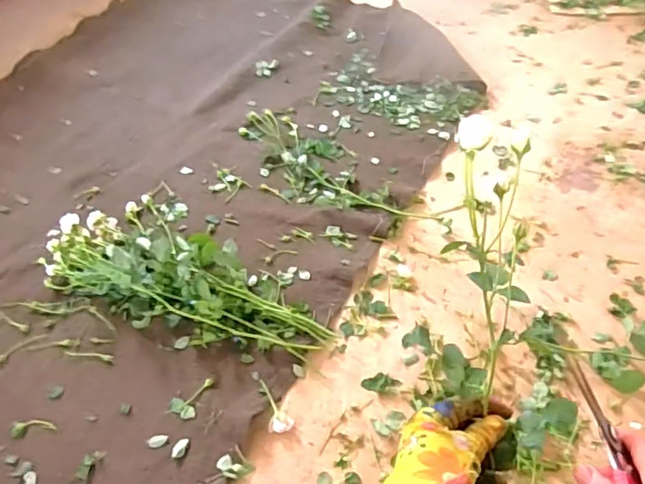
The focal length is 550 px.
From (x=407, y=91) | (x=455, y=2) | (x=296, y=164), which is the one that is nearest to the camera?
(x=296, y=164)

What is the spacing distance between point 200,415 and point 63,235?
411 millimetres

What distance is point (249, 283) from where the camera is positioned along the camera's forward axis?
36.16 inches

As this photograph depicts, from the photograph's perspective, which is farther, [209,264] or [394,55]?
[394,55]

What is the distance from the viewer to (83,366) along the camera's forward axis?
0.835 m

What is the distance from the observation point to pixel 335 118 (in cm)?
116.1

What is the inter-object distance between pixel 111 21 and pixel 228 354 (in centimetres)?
114.8

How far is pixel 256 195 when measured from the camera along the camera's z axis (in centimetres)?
104.0

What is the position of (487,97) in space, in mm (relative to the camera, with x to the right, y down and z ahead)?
(357, -313, 1187)

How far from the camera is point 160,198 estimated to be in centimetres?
105.9

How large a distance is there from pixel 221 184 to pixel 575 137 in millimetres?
703

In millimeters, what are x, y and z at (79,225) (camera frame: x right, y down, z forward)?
(-421, -29, 954)

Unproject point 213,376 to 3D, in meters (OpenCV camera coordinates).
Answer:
(-0.162, 0.199, 0.814)

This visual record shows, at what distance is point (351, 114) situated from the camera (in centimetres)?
116.7

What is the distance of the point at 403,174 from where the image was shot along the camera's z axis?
1.059 m

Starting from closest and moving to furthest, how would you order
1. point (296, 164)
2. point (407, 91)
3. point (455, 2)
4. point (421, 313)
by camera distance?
point (421, 313) < point (296, 164) < point (407, 91) < point (455, 2)

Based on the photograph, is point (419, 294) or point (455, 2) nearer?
point (419, 294)

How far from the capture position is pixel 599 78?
1205 mm

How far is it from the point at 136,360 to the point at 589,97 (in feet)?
3.393

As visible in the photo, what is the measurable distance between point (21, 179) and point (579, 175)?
110.7 cm

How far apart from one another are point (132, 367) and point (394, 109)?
0.734 m

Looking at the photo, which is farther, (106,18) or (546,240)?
(106,18)

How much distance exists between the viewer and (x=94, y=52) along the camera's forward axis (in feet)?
4.581
